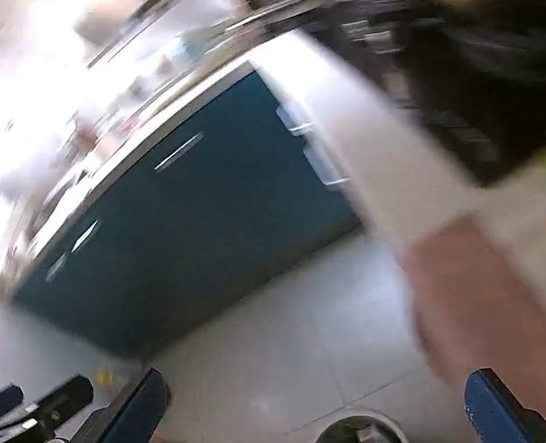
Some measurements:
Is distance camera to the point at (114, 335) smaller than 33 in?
No
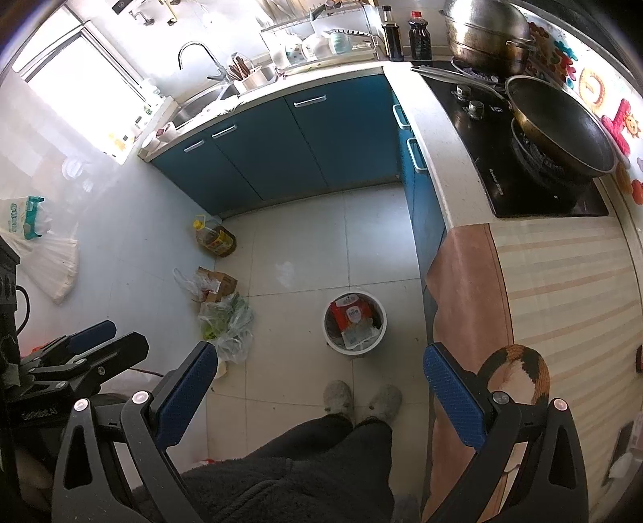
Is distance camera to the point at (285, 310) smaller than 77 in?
Yes
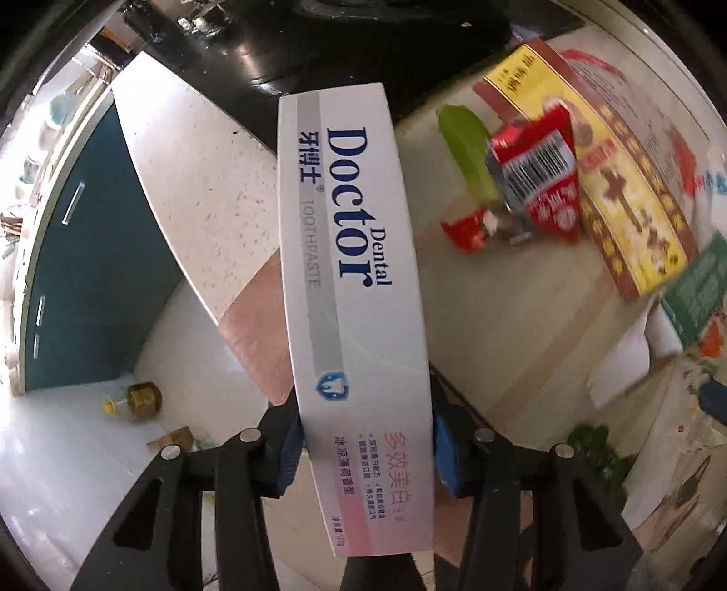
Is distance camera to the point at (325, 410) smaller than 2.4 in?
No
